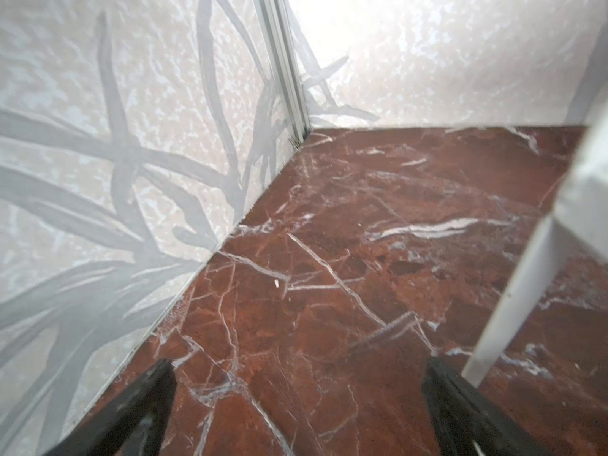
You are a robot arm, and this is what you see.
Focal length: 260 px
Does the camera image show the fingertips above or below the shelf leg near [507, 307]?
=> Below
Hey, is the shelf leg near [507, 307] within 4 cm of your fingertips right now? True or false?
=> False
